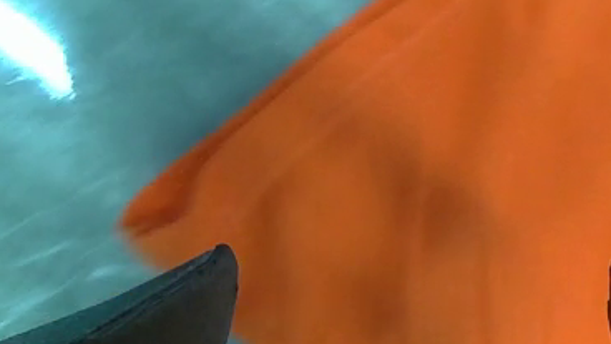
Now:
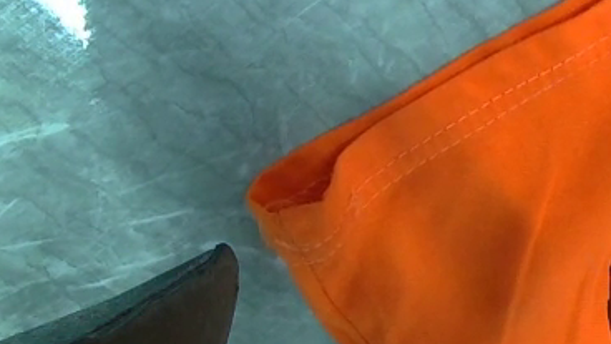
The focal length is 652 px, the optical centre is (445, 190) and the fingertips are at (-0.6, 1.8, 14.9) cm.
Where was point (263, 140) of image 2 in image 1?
[128, 163]
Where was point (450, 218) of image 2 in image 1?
[332, 209]
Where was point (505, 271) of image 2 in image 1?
[399, 252]
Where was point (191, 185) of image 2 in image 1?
[67, 218]
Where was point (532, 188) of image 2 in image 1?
[406, 168]
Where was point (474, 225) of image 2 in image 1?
[357, 212]
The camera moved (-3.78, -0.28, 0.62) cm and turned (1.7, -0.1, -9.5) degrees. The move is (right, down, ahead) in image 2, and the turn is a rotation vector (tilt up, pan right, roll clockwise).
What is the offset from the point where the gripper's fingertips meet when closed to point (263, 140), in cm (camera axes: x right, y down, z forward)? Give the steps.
Same point in image 1: (128, 163)
Lens distortion: small
With the camera's turn undone = (128, 163) rotated by (-1.7, 0.1, 9.5) degrees = (137, 131)
Shift in x = 137 - 263 = -126 px
Pixels from centre = 137 - 445 = -308 px
Depth = (focal length × move right - pixels from centre × move ahead) / shift = (652 × (-3.78) - (-308) × 0.62) / (-126) = (-2464.56 - (-190.96)) / (-126) = -2273.6 / (-126) = 18.0 cm
Right of the camera = (x - centre x) × depth / focal length = (263 - 445) × 18.0 / 652 = -5.0 cm
Down from the camera = (y - centre y) × depth / focal length = (140 - 190) × 18.0 / 652 = -1.4 cm
Offset = (right, down, depth) - fingertips = (-5.0, -1.4, 18.0) - (-0.6, 1.8, 14.9) = (-4.4, -3.2, 3.1) cm
If I closed now, would that point be between the fingertips? no
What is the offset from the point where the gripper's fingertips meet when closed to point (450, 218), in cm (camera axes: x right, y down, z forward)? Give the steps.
Same point in image 1: (332, 209)
Lens distortion: small
With the camera's turn undone = (332, 209) rotated by (-1.7, 0.1, 9.5) degrees = (330, 209)
Shift in x = 330 - 450 = -120 px
Pixels from centre = 330 - 445 = -115 px
Depth = (focal length × move right - pixels from centre × move ahead) / shift = (652 × (-3.78) - (-115) × 0.62) / (-120) = (-2464.56 - (-71.3)) / (-120) = -2393.26 / (-120) = 19.9 cm
Right of the camera = (x - centre x) × depth / focal length = (450 - 445) × 19.9 / 652 = 0.2 cm
Down from the camera = (y - centre y) × depth / focal length = (218 - 190) × 19.9 / 652 = 0.9 cm
Offset = (right, down, depth) - fingertips = (0.2, 0.9, 19.9) - (-0.6, 1.8, 14.9) = (0.8, -0.9, 5.0) cm
If I closed now, would that point be between the fingertips? no
